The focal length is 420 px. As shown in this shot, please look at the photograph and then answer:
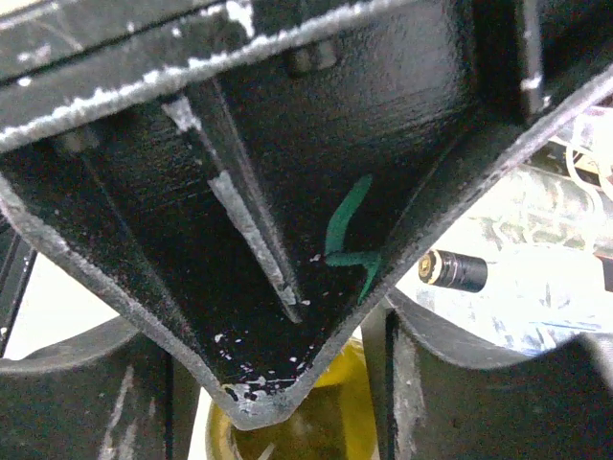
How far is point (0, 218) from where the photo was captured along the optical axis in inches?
10.88

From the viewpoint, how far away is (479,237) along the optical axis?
16.10 inches

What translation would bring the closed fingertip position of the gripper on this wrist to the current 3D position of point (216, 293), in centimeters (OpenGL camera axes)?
(-0.9, 0.7, 7.6)

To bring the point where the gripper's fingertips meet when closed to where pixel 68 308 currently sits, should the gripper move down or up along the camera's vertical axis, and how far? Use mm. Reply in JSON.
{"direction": "down", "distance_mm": 36}

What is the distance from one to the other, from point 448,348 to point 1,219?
308mm

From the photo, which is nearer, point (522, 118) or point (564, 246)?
point (522, 118)

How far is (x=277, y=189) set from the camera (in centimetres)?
6.3

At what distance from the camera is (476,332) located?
0.366m

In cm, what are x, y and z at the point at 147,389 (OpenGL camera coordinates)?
(-3.1, -3.1, -8.0)

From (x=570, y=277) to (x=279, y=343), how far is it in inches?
15.24

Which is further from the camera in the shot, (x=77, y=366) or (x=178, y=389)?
(x=178, y=389)

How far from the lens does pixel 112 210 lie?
0.197ft

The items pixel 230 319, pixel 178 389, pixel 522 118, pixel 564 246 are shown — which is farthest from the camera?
pixel 564 246

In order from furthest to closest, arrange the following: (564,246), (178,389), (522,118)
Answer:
(564,246) → (178,389) → (522,118)

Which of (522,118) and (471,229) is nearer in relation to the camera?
(522,118)

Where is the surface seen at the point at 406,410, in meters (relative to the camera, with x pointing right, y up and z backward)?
(0.018, -0.033, -0.076)

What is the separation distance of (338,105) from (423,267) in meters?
0.291

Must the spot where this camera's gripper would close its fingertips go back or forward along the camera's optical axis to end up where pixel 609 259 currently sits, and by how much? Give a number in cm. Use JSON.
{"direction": "forward", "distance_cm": 22.3}

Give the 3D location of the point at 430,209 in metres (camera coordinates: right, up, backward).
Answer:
(0.019, 0.003, -0.063)

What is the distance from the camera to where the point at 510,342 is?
1.208 ft

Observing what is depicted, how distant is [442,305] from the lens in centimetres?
36.0

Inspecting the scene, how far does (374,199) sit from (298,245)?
1.5cm

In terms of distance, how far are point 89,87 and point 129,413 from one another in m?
0.056

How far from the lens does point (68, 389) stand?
0.053 meters

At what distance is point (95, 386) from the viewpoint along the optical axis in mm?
60

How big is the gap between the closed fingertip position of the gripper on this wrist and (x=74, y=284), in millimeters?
211

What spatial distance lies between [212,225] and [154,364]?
37 millimetres
